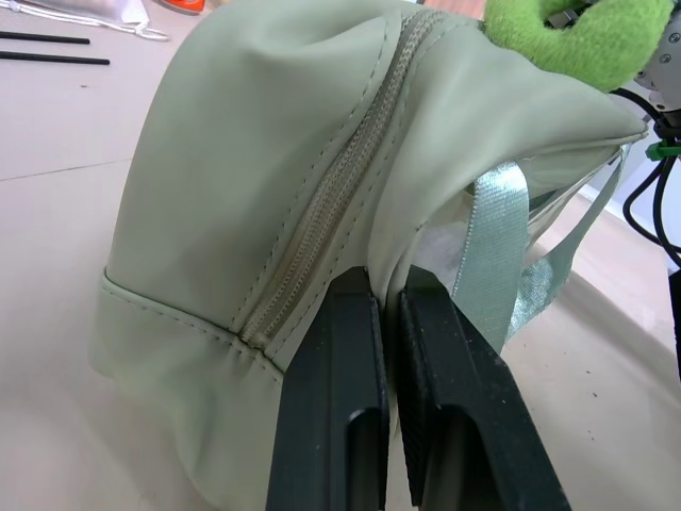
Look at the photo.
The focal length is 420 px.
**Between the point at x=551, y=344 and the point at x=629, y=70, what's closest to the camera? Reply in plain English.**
Of the point at x=551, y=344 and the point at x=629, y=70, the one in front from the camera's view is the point at x=629, y=70.

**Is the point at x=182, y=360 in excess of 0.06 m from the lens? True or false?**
True.

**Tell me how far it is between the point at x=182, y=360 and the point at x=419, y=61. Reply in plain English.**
The point at x=419, y=61 lies at a distance from the point at x=182, y=360 of about 0.100 m.

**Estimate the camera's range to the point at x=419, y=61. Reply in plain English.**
Relative to the camera, the point at x=419, y=61 sits at a depth of 0.094 m.

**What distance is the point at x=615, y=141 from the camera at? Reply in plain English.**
Seen from the camera, the point at x=615, y=141 lies at a depth of 0.113 m.

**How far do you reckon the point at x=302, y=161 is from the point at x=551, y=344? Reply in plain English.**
The straight-line distance between the point at x=302, y=161 and the point at x=551, y=344 is 0.283 m.

